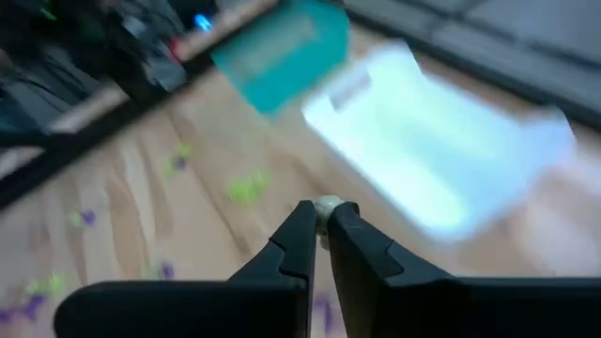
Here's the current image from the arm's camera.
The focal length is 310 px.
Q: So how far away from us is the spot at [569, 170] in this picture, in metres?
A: about 0.277 metres
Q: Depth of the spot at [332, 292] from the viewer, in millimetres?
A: about 282 millimetres
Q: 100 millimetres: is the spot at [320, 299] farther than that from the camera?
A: yes
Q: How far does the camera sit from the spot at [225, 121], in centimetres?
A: about 47.9 centimetres
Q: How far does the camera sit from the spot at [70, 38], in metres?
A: about 0.415 metres
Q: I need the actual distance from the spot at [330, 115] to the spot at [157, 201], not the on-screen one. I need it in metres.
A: about 0.269 metres
